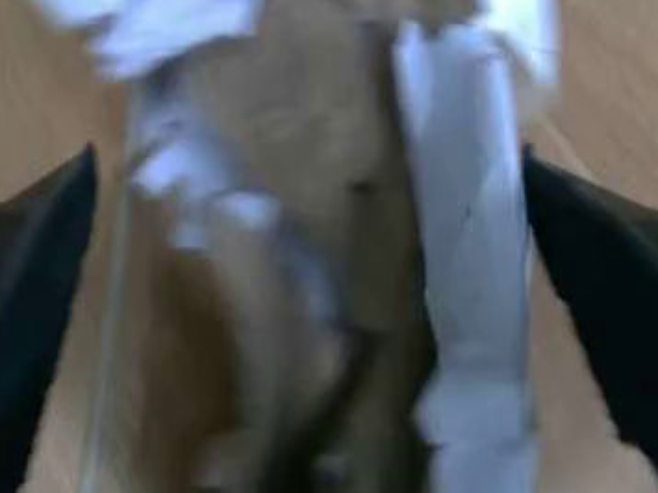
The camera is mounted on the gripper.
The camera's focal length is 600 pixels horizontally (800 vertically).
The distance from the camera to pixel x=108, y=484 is 14.4 centimetres.
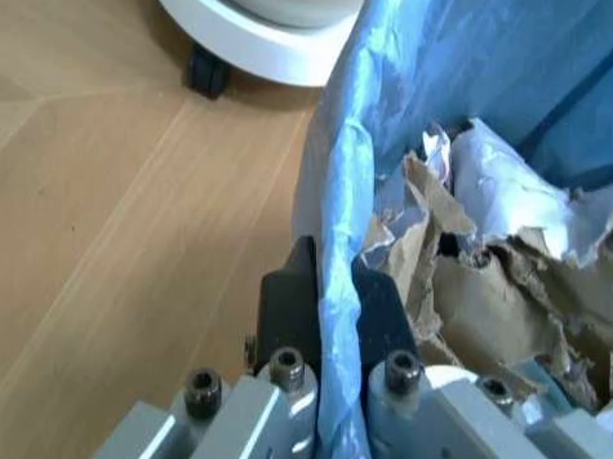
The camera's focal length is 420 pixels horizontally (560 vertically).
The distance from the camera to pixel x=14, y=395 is 35.7 centimetres.
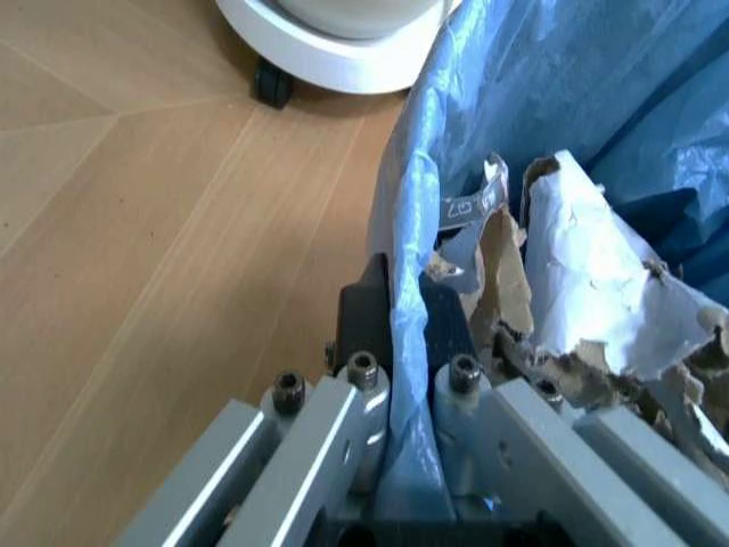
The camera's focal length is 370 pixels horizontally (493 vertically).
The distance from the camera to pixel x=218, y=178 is 47.8 centimetres.
